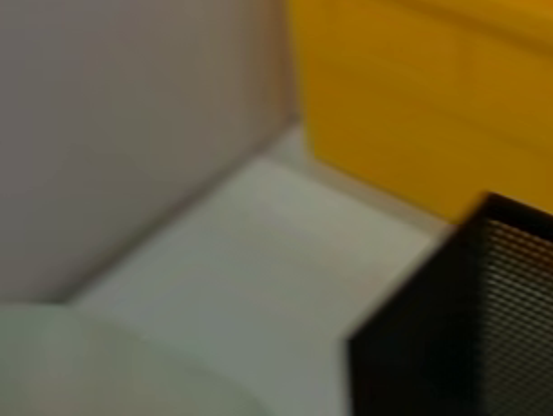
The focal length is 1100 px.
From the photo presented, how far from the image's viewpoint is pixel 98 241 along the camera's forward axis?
450mm

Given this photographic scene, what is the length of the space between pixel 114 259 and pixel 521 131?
0.18m

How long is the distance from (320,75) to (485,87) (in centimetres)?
8.5

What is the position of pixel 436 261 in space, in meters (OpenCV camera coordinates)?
(0.042, 0.014, 0.290)

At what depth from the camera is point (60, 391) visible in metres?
0.36

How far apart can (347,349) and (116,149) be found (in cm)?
19.6

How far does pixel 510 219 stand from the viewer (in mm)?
305

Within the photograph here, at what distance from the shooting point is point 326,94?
46.7 cm

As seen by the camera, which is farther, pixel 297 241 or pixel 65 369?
pixel 297 241

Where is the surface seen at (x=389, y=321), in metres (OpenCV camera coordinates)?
(0.029, 0.029, 0.279)

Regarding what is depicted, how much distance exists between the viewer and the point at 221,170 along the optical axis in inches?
19.55

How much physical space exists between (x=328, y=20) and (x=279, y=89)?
7.4cm

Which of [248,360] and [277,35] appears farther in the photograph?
[277,35]

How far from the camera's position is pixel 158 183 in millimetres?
464

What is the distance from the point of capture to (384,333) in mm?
279

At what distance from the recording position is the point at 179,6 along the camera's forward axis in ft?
1.42

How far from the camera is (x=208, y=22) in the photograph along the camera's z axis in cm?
45.0

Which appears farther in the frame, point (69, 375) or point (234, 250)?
point (234, 250)

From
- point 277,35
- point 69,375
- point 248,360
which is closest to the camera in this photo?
point 69,375

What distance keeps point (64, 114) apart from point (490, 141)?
15.9 cm

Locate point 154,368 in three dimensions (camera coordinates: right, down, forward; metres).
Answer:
(-0.038, 0.050, 0.345)

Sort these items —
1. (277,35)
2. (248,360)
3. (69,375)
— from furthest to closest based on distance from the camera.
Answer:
(277,35) > (248,360) > (69,375)

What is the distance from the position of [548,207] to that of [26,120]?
0.641 ft
